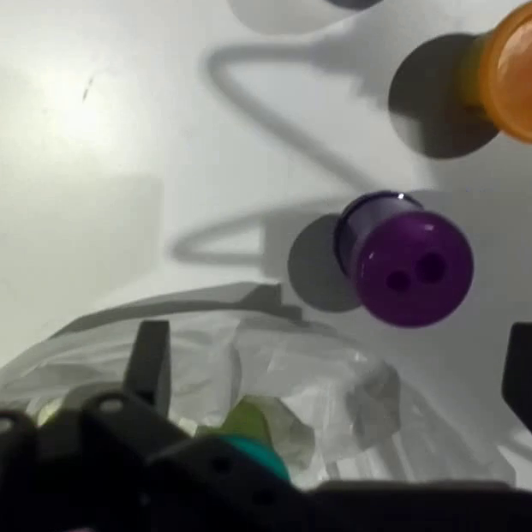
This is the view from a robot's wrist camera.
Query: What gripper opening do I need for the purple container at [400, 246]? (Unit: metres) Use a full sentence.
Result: The span of the purple container at [400, 246] from edge to edge is 0.04 m.
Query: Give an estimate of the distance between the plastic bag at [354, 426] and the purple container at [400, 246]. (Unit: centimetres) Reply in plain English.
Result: Straight-line distance, the plastic bag at [354, 426] to the purple container at [400, 246]: 9 cm.
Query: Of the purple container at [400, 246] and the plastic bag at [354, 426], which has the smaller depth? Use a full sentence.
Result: Between the plastic bag at [354, 426] and the purple container at [400, 246], the nearer to the camera turns out to be the purple container.
